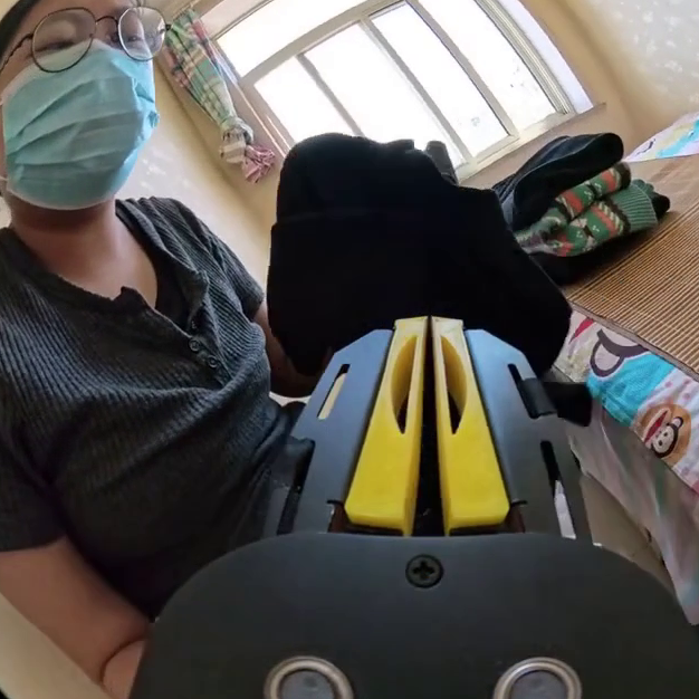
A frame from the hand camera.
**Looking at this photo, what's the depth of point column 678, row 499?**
Point column 678, row 499 lies at roughly 212 millimetres from the camera.

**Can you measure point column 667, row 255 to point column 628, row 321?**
From point column 667, row 255 to point column 628, row 321 it is 226 millimetres.

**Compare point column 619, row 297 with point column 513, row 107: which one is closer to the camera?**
Of the two, point column 619, row 297 and point column 513, row 107, the one nearest the camera is point column 619, row 297.

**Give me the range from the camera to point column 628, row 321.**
The distance between the lens and point column 628, row 321 is 380 millimetres.

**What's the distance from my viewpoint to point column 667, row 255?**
In this image, the depth of point column 667, row 255 is roughly 393 millimetres.

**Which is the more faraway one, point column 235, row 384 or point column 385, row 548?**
Of the pair point column 235, row 384 and point column 385, row 548, the one farther out is point column 235, row 384.

